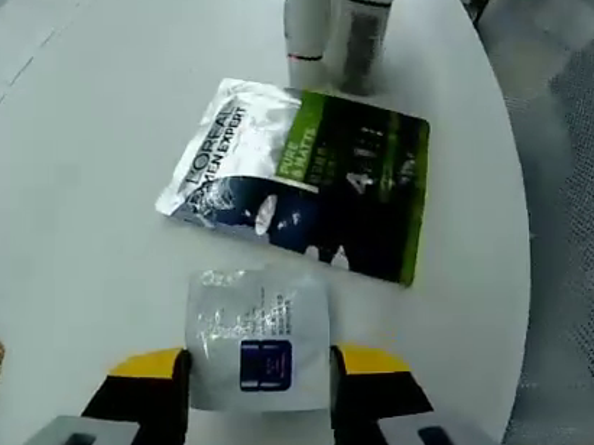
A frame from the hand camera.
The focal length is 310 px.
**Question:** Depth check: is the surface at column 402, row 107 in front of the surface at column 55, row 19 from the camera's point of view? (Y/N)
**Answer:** Y.

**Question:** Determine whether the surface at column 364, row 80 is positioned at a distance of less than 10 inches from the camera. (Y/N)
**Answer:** Y.

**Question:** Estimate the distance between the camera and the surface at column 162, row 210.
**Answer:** Approx. 6.9 inches.

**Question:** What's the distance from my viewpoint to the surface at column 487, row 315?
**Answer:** Approx. 6.3 inches.

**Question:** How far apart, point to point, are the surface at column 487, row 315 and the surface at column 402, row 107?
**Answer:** Approx. 6.3 inches.

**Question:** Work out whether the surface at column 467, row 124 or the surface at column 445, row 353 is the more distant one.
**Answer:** The surface at column 467, row 124.

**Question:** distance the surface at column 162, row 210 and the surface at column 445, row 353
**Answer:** Approx. 7.6 inches.

